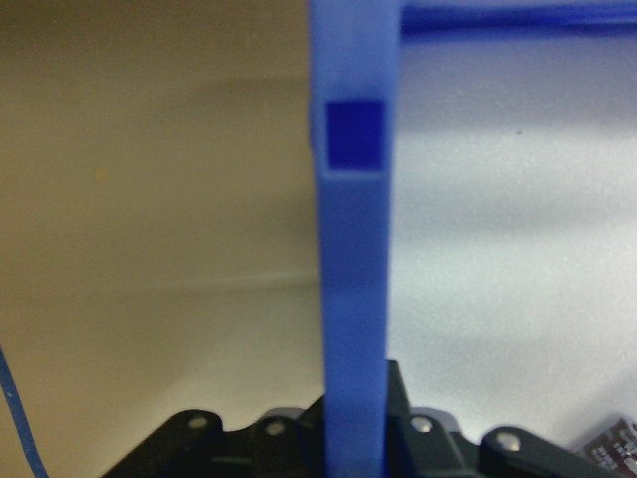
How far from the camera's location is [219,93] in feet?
0.676

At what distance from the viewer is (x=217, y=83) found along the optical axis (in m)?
0.204
